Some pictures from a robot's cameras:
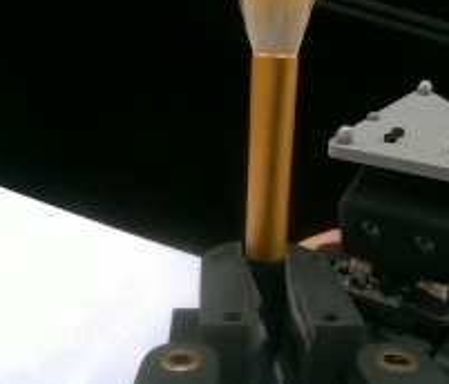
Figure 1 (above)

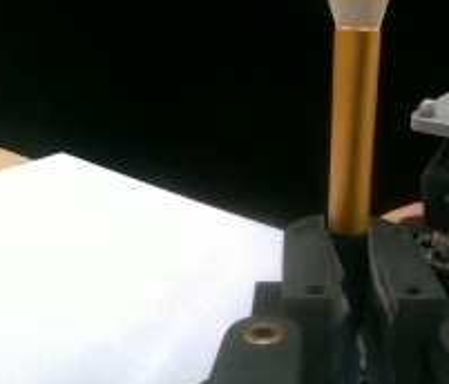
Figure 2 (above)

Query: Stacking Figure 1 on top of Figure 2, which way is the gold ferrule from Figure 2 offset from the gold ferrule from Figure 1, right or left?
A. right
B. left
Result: A
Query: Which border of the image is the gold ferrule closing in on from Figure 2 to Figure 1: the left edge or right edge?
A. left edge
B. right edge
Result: A
